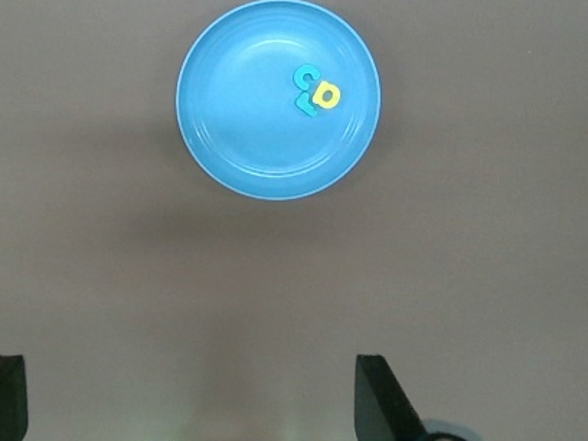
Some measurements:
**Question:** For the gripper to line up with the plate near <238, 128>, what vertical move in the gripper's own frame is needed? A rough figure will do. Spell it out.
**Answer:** five centimetres up

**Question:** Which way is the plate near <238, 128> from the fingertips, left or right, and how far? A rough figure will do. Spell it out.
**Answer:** two centimetres right

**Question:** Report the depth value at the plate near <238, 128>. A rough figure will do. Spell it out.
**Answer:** fifty-seven centimetres

